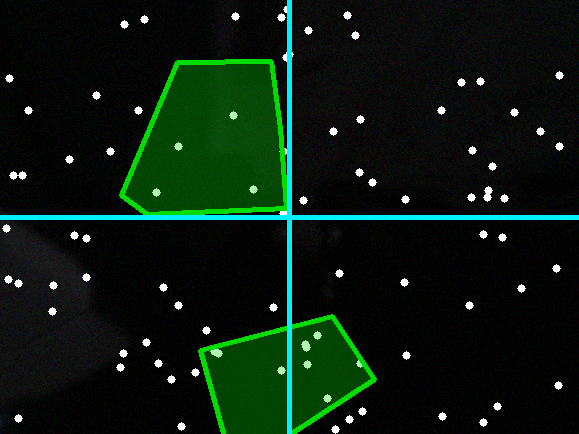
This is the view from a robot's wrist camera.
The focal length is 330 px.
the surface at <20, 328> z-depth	369 mm.
